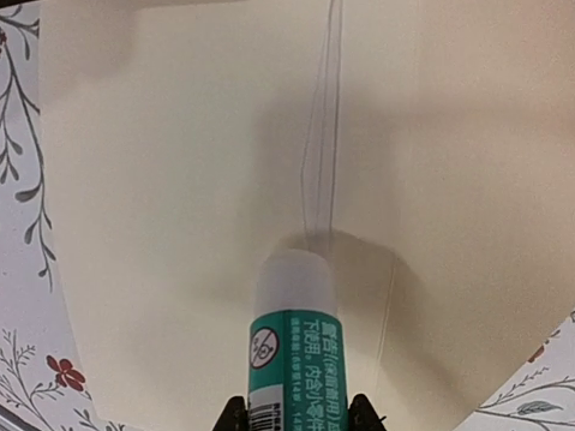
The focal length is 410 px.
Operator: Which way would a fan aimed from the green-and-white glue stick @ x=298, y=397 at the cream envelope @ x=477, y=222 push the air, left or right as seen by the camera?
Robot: right
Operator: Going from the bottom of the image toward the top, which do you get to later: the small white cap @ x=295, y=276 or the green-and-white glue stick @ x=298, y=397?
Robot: the small white cap
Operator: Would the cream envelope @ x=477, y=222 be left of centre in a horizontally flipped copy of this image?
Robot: yes
